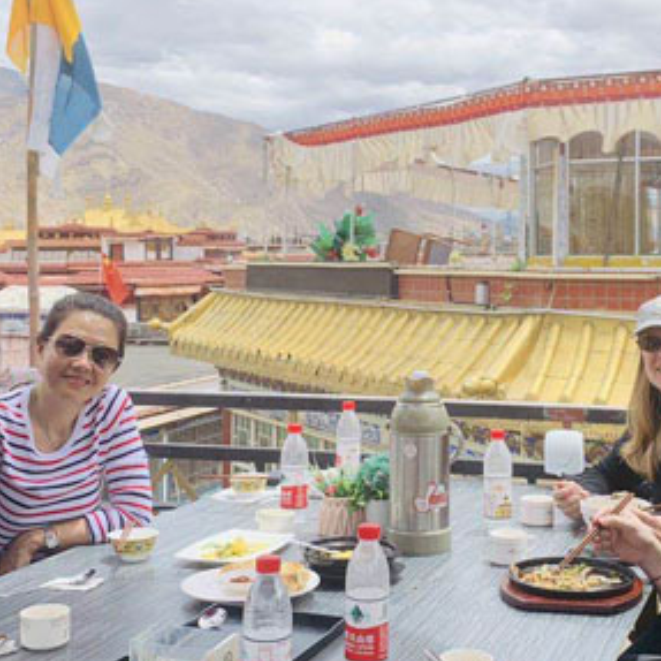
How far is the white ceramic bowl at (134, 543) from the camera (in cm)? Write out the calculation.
Opposite edges: (110, 544), (156, 544)
True size: about 14.0 cm
Apparent size = 156 - 110 = 46 px
Focal length: about 960 px
Distance = focal length * true size / apparent size = 960 * 14.0 / 46 = 292.2 cm
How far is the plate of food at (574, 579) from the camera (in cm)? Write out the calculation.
Opposite edges: (508, 578), (640, 580)
True size: about 36.0 cm
Apparent size = sqrt((640 - 508)^2 + (580 - 578)^2) = 132 px
Distance = focal length * true size / apparent size = 960 * 36.0 / 132 = 261.8 cm
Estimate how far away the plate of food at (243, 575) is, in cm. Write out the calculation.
Opposite edges: (180, 589), (318, 576)
True size: about 36.7 cm
Apparent size = sqrt((318 - 180)^2 + (589 - 576)^2) = 139 px
Distance = focal length * true size / apparent size = 960 * 36.7 / 139 = 253.5 cm
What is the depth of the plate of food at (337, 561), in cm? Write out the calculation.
Opposite edges: (306, 564), (397, 556)
True size: about 26.4 cm
Apparent size = sqrt((397 - 306)^2 + (564 - 556)^2) = 91 px
Distance = focal length * true size / apparent size = 960 * 26.4 / 91 = 278.5 cm
